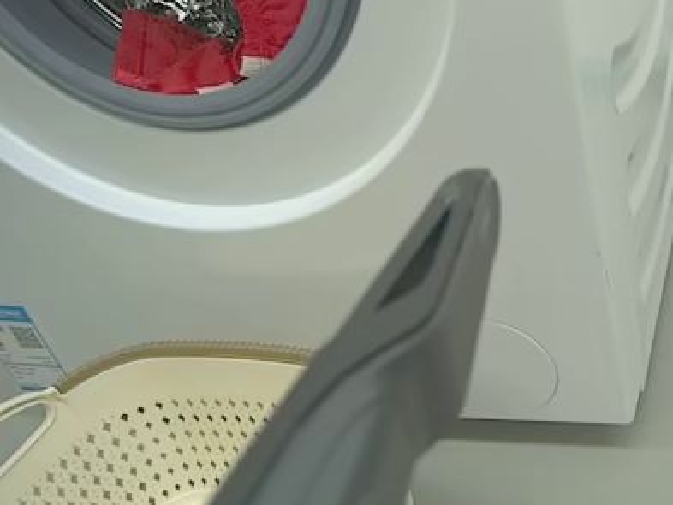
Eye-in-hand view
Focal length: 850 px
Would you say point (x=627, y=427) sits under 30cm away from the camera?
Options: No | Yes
No
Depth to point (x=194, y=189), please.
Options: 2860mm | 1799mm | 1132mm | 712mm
712mm
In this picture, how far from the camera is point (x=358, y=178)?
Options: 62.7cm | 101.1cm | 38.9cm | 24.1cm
62.7cm
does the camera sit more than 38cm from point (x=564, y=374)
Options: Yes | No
Yes
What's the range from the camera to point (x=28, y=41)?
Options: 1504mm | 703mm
703mm
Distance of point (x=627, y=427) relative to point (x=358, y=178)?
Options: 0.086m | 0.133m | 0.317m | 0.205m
0.317m
